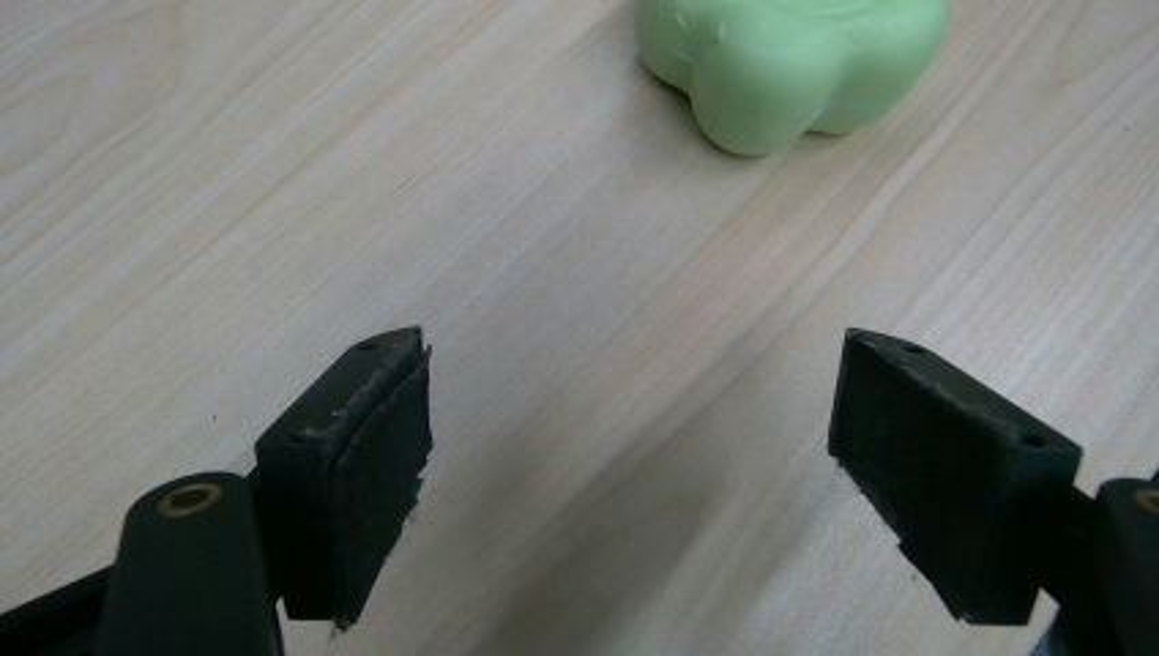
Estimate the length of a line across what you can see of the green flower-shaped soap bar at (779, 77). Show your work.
True size ~ 5.6 cm
Edges: (660, 77), (917, 77)
Size in pixels = 917 - 660 = 257 px
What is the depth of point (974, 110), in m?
0.151
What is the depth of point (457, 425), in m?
0.132
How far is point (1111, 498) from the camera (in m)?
0.061
